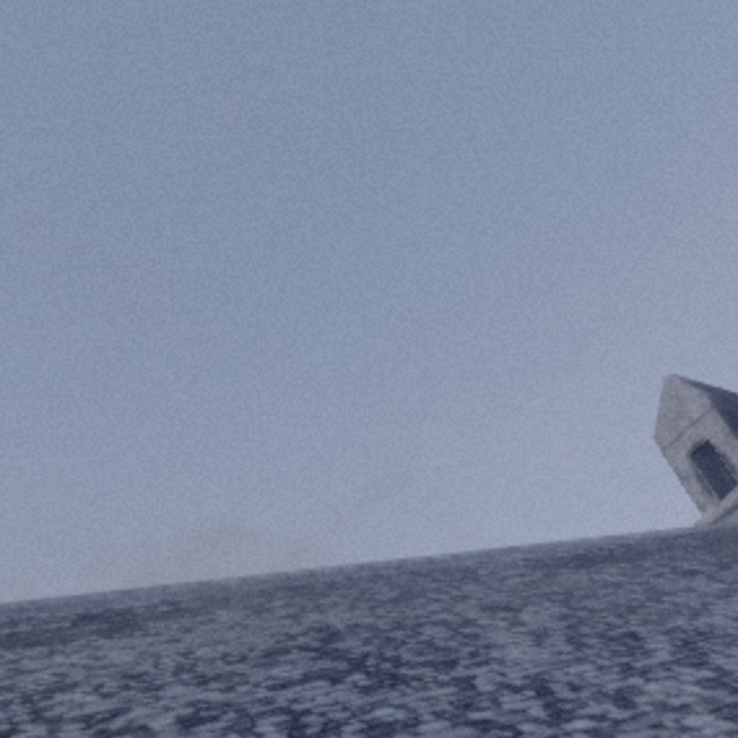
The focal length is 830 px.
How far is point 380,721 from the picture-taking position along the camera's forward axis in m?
7.10

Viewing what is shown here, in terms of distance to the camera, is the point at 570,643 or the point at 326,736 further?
the point at 570,643

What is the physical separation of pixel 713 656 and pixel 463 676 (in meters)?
3.05

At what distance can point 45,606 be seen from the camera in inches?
397

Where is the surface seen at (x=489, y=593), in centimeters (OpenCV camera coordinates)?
(173, 334, 1193)

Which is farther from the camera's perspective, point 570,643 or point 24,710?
point 570,643

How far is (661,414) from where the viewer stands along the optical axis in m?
21.0

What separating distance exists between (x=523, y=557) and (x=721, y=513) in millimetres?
6838

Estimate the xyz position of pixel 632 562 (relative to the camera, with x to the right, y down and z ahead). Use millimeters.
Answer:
(4401, 3403, 14272)

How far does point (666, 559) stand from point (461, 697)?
26.1 ft

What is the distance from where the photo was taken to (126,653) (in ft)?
28.9

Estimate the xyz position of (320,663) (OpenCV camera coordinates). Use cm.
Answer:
(-52, 325, 863)

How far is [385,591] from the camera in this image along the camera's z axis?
12.0 m

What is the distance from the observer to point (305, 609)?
35.7ft

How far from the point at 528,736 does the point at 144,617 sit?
5519mm

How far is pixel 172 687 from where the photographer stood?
7.79 meters

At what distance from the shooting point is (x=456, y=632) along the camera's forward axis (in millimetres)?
9929

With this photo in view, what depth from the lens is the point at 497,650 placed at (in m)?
9.24

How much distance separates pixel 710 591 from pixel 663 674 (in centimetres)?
404

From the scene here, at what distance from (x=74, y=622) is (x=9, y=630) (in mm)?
810
